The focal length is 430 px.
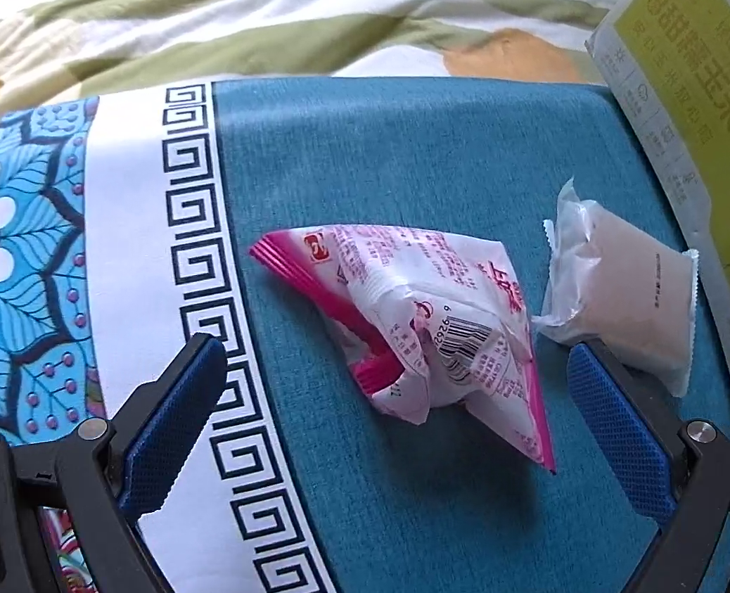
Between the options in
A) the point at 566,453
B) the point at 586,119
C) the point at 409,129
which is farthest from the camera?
the point at 586,119

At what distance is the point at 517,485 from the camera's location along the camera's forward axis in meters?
0.170

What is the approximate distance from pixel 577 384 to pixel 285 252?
105 millimetres

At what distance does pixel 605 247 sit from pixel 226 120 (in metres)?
0.188

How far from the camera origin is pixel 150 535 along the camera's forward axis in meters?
0.132

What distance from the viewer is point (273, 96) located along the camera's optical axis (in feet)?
0.662

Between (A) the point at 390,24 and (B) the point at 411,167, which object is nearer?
(B) the point at 411,167

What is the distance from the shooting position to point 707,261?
0.211 metres

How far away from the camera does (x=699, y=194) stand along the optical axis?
205 mm

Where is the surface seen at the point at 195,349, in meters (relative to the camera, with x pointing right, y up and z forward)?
(-0.043, -0.014, 0.104)

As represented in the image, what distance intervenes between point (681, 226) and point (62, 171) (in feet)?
1.162

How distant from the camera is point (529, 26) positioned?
0.538 metres

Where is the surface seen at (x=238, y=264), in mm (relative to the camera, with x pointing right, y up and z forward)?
(-51, 12, 170)

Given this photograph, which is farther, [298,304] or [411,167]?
[411,167]

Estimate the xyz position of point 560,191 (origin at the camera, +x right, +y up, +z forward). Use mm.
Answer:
(99, 51, 200)

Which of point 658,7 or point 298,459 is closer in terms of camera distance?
point 298,459

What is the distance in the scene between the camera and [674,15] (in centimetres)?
17.2

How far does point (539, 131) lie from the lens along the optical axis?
9.00 inches

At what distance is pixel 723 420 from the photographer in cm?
20.5

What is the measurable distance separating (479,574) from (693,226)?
0.237 m

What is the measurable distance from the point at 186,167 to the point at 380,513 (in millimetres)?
165

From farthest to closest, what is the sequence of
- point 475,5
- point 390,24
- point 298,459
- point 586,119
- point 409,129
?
point 475,5 → point 390,24 → point 586,119 → point 409,129 → point 298,459

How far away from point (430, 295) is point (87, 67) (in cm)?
47.5
